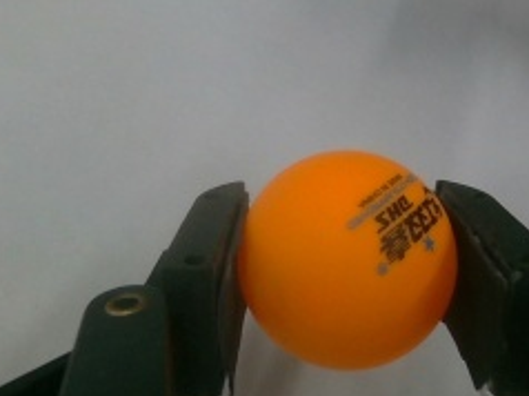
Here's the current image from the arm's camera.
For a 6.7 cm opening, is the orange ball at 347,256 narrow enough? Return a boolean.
true

